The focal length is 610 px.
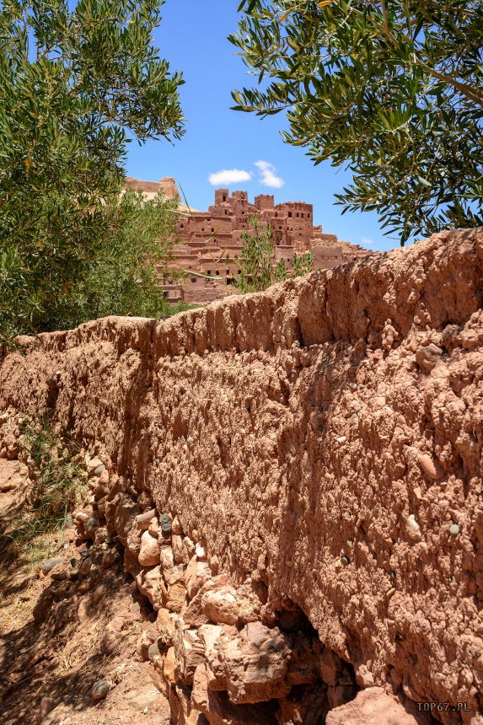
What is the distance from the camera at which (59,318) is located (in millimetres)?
9938

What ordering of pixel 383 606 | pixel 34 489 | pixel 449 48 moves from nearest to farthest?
pixel 383 606 → pixel 449 48 → pixel 34 489

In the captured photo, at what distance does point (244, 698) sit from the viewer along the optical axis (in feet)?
8.42

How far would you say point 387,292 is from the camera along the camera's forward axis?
6.89ft

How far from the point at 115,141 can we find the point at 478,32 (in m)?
4.12

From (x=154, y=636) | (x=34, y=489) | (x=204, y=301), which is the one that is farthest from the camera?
(x=204, y=301)

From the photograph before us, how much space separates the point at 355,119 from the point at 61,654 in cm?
422

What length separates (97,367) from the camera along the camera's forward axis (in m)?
6.18

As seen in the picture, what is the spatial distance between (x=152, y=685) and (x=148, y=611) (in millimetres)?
744

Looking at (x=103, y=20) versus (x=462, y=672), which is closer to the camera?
(x=462, y=672)

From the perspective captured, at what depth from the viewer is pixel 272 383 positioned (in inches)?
113

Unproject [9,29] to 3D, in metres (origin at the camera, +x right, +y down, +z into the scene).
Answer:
(-2.23, -3.21, 5.85)

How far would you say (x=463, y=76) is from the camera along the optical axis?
2953 millimetres

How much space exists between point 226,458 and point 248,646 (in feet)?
3.39

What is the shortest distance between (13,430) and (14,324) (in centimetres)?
296

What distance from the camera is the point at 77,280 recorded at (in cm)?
583

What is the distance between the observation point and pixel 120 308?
38.1 ft

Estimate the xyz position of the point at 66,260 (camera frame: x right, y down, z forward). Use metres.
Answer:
(-1.64, -0.95, 5.68)

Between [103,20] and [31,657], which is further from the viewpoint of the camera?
[103,20]

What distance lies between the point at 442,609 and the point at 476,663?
0.55ft

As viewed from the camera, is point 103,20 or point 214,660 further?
point 103,20

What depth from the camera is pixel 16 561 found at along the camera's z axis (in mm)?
6098

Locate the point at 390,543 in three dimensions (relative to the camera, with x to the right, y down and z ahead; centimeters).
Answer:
(47, 58, 193)
